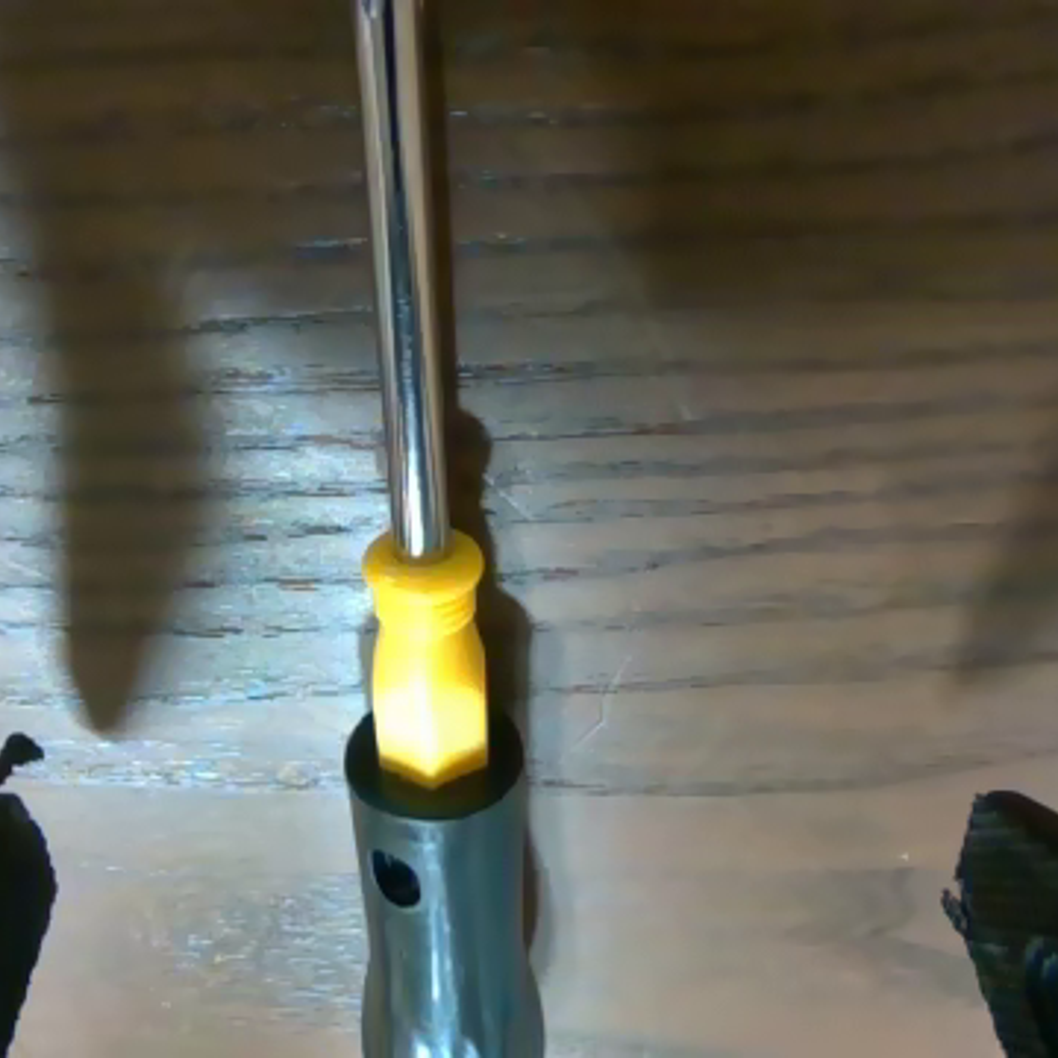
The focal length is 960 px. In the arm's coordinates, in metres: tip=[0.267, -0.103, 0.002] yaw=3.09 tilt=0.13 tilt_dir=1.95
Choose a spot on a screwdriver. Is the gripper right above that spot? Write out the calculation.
Screwdriver: at (433, 750)
Where the gripper would land: (491, 874)
Offset right in the picture ≈ -0.006 m
Offset up in the picture ≈ 0.015 m
Picture right, in the arm's axes = (cos(yaw), sin(yaw)) = (cos(3.09), sin(3.09)) = (-0.999, 0.052)
Picture up, in the arm's axes = (-sin(yaw), cos(yaw)) = (-0.052, -0.999)
Move = offset right · picture right + offset up · picture up = -0.006 · (-0.999, 0.052) + 0.015 · (-0.052, -0.999) = (0.005, -0.015) m
Target = tip + move = (0.267, -0.103) + (0.005, -0.015) = (0.272, -0.118) m
Distance to move = √(0.005² + (-0.015)²) = 0.016 m
Lined up (within 0.02 m)? 0.016 < 0.02, so yes
